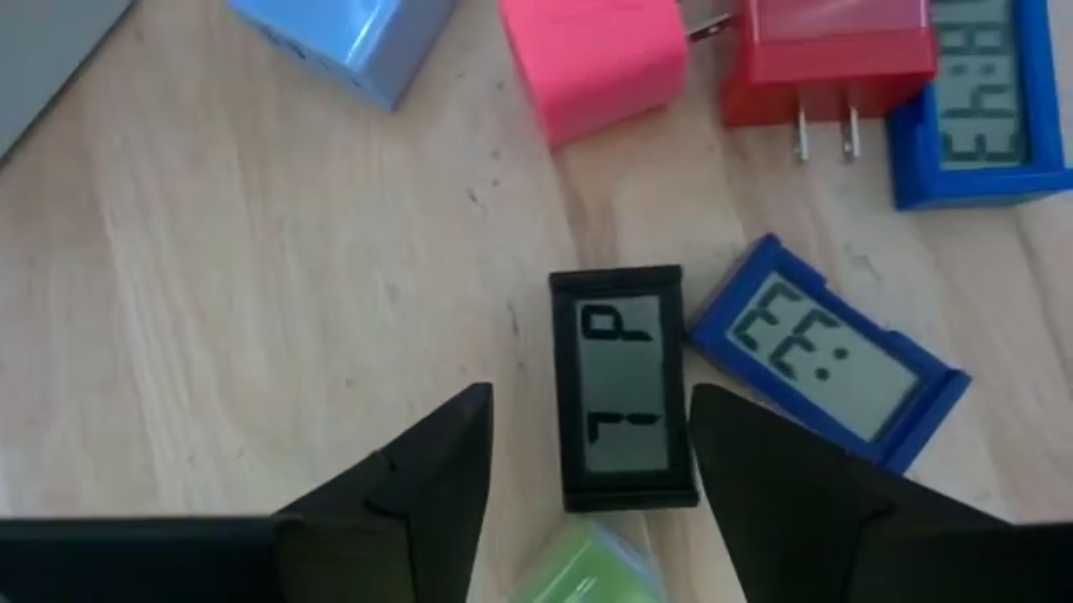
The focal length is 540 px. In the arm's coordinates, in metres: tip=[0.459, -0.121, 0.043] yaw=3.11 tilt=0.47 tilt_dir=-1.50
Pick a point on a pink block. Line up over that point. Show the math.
Pink block: pixel (597, 49)
Spot straight below the gripper: (587, 395)
Error right in the picture: about 0.003 m
Error up in the picture: about 0.079 m
Picture right, in the arm's axes = (cos(yaw), sin(yaw)) = (cos(3.11), sin(3.11)) = (-1.000, 0.032)
Picture up, in the arm's axes = (-sin(yaw), cos(yaw)) = (-0.032, -1.000)
Move = error right * picture right + error up * picture up = 0.003 * (-1.000, 0.032) + 0.079 * (-0.032, -1.000) = (-0.006, -0.079) m
New position = tip + move = (0.459, -0.121) + (-0.006, -0.079) = (0.453, -0.200) m
Length of the move = sqrt((-0.006)^2 + (-0.079)^2) = 0.079 m
Already lined up (within 0.02 m)? 0.079 >= 0.02, so no
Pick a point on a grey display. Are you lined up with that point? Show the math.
Grey display: pixel (621, 335)
Spot straight below the gripper: (587, 395)
Error right in the picture: about 0.009 m
Error up in the picture: about 0.015 m
Picture right, in the arm's axes = (cos(yaw), sin(yaw)) = (cos(3.11), sin(3.11)) = (-1.000, 0.032)
Picture up, in the arm's axes = (-sin(yaw), cos(yaw)) = (-0.032, -1.000)
Move = error right * picture right + error up * picture up = 0.009 * (-1.000, 0.032) + 0.015 * (-0.032, -1.000) = (-0.009, -0.015) m
New position = tip + move = (0.459, -0.121) + (-0.009, -0.015) = (0.450, -0.136) m
Length of the move = sqrt((-0.009)^2 + (-0.015)^2) = 0.017 m
Lined up (within 0.02 m)? 0.017 < 0.02, so yes
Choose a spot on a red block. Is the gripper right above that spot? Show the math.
Red block: pixel (832, 52)
Spot straight below the gripper: (587, 395)
Error right in the picture: about 0.057 m
Error up in the picture: about 0.079 m
Picture right, in the arm's axes = (cos(yaw), sin(yaw)) = (cos(3.11), sin(3.11)) = (-1.000, 0.032)
Picture up, in the arm's axes = (-sin(yaw), cos(yaw)) = (-0.032, -1.000)
Move = error right * picture right + error up * picture up = 0.057 * (-1.000, 0.032) + 0.079 * (-0.032, -1.000) = (-0.060, -0.077) m
New position = tip + move = (0.459, -0.121) + (-0.060, -0.077) = (0.399, -0.198) m
Length of the move = sqrt((-0.060)^2 + (-0.077)^2) = 0.098 m
Lined up (within 0.02 m)? 0.098 >= 0.02, so no
